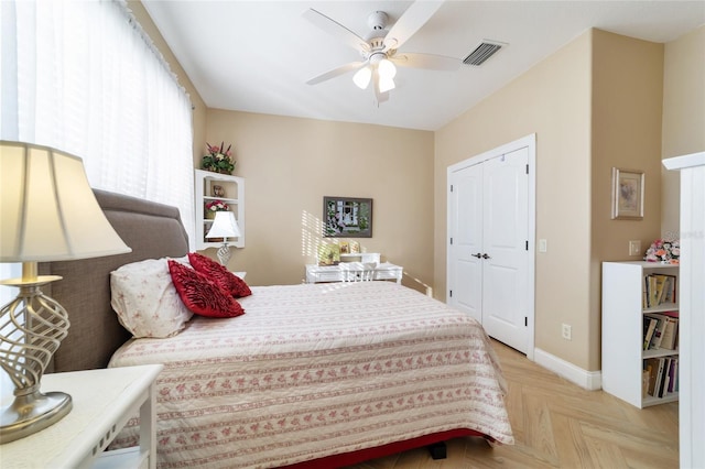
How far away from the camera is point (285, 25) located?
2021 millimetres

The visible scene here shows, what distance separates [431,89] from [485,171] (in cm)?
111

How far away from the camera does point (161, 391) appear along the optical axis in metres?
1.03

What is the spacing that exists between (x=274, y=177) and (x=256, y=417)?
9.77 feet

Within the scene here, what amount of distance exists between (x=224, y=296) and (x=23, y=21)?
1316 millimetres

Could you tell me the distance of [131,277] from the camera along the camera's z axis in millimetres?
1182

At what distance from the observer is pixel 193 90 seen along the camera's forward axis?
9.54 feet

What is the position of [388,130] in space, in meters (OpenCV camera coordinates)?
(0.53, -1.55, 3.97)

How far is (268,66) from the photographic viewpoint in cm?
253

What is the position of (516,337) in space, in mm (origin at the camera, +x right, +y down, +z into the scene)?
(1664, 1048, 2713)

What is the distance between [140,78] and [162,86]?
1.19ft

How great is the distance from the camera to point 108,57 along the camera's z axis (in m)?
1.44

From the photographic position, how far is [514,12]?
74.0 inches

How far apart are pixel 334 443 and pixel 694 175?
1860 mm

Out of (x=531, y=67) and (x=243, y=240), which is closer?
(x=531, y=67)

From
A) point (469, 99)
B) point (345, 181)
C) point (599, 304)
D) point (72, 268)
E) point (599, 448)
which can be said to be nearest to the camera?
point (72, 268)

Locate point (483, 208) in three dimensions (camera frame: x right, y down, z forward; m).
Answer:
(1.55, -0.31, 3.17)

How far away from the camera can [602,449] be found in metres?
1.49

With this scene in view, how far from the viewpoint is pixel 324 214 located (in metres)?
3.75

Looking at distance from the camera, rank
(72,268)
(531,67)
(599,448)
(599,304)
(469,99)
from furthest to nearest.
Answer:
(469,99) → (531,67) → (599,304) → (599,448) → (72,268)

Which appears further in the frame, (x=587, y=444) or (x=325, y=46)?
(x=325, y=46)

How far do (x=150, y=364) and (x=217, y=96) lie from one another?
122 inches

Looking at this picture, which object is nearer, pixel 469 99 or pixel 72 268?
pixel 72 268
